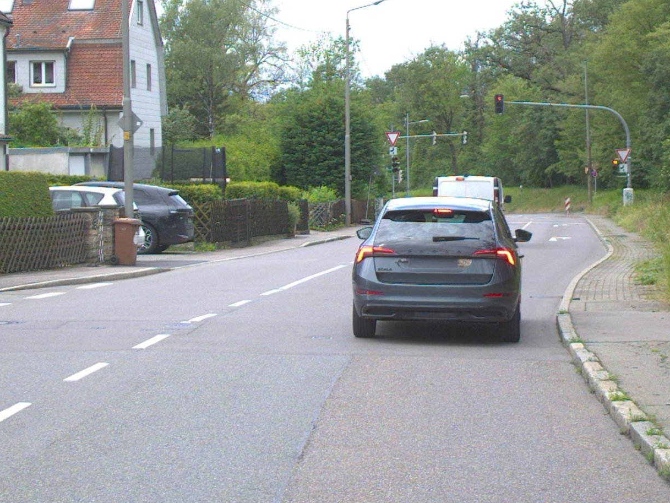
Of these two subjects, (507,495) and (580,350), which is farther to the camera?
(580,350)

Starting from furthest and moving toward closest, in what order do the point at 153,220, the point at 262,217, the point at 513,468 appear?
the point at 262,217 > the point at 153,220 > the point at 513,468

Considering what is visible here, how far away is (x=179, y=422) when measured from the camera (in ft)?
41.1

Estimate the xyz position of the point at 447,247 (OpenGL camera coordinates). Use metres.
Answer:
(1.09, 0.04, -18.19)

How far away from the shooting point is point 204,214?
1774 inches

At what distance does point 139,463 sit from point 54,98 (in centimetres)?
6614

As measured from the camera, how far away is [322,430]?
40.2 feet

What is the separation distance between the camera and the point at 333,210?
234ft

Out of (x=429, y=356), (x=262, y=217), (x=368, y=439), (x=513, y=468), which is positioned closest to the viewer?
(x=513, y=468)

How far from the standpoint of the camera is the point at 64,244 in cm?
3333

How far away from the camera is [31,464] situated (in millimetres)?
10615

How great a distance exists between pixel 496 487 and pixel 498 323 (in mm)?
8345

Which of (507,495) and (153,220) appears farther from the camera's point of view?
(153,220)

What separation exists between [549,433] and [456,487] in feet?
7.74

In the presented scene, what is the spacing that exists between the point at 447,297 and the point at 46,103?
2253 inches

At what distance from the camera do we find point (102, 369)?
15.8 metres

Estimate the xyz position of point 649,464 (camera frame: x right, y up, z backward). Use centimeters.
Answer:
(182, -122, -1097)

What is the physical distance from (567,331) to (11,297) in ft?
29.0

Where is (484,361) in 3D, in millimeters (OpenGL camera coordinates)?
(1366, -997, -17269)

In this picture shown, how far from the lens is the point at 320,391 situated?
14.6 metres

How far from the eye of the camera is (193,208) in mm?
44991

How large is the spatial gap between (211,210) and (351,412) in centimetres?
3494

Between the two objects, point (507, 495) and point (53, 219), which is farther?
point (53, 219)
